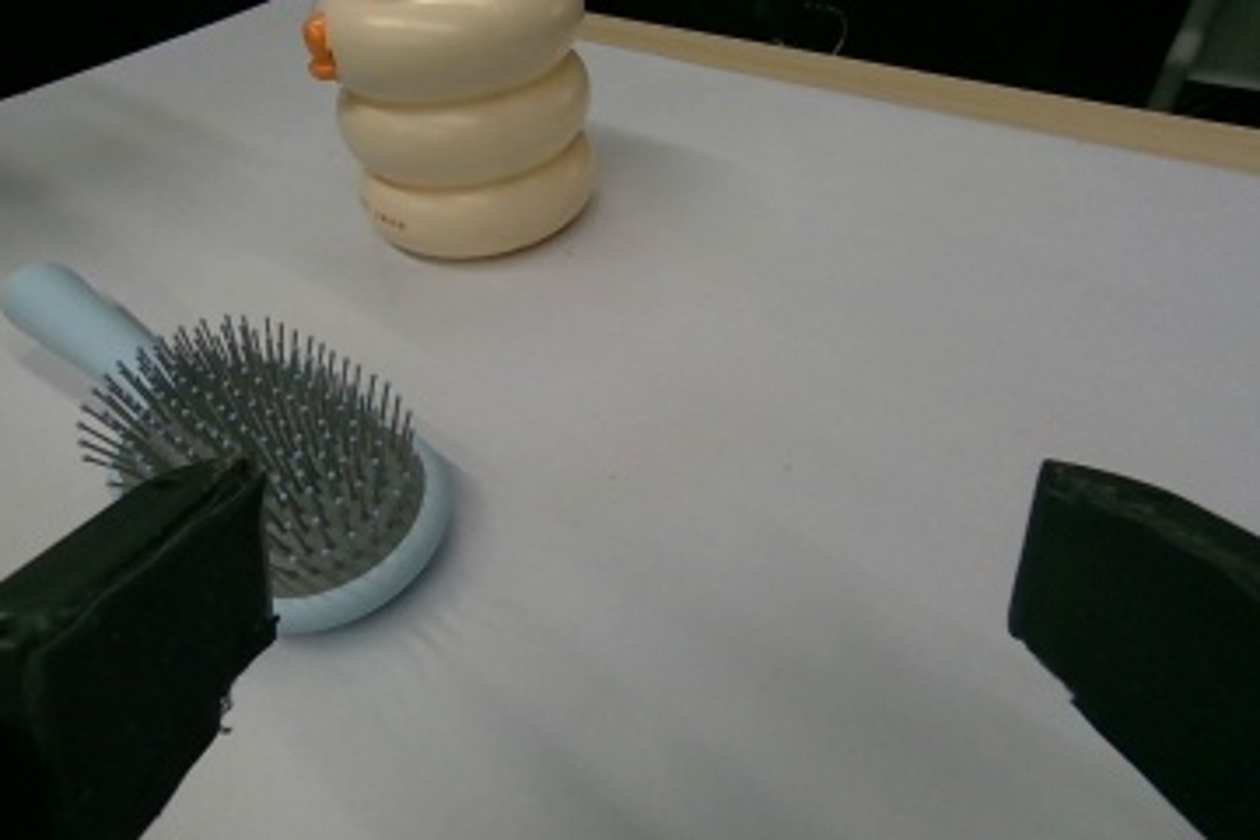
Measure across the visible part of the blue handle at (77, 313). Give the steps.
Actual span ≈ 2.6 cm
Opposite edges: (52, 348), (94, 292)
Span in pixels = √((94 - 52)² + (348 - 292)²) = 70 px
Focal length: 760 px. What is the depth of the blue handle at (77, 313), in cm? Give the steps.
Depth = focal length × actual span / span in pixels = 760 × 2.6 / 70 = 28.2 cm
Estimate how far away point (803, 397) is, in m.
0.241
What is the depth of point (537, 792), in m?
0.166
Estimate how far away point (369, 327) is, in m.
0.292
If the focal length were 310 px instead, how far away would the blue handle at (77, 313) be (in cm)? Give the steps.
Depth = focal length × actual span / span in pixels = 310 × 2.6 / 70 = 11.5 cm
